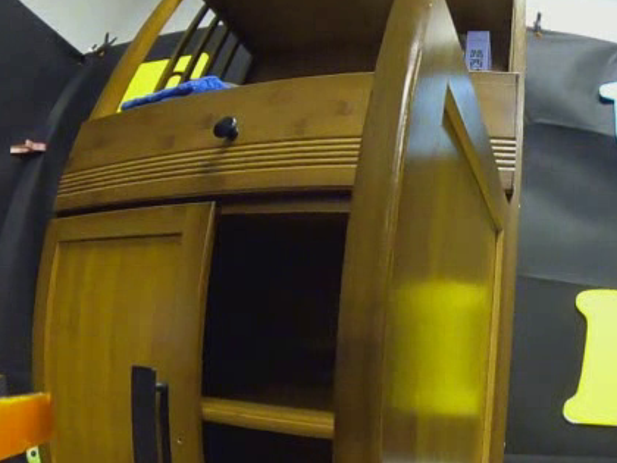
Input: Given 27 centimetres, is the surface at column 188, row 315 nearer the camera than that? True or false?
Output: False.
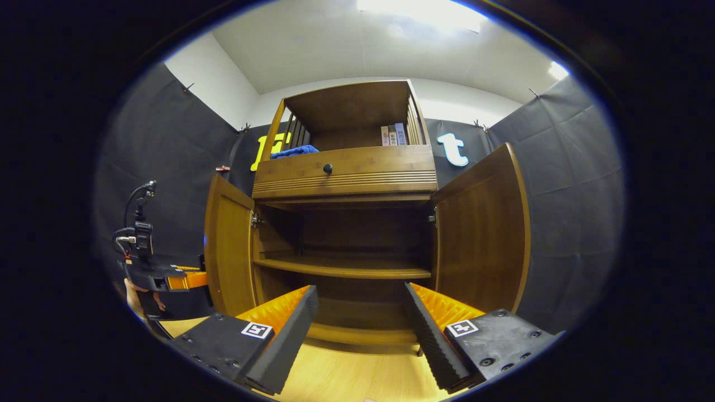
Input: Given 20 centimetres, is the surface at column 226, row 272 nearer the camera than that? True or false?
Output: False.
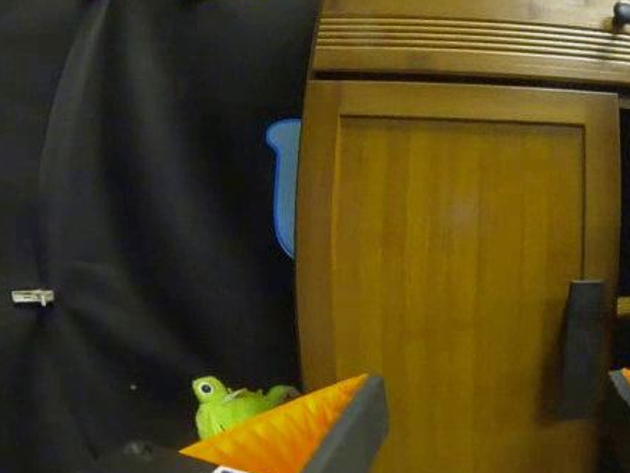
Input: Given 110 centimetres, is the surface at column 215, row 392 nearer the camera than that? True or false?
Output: True.
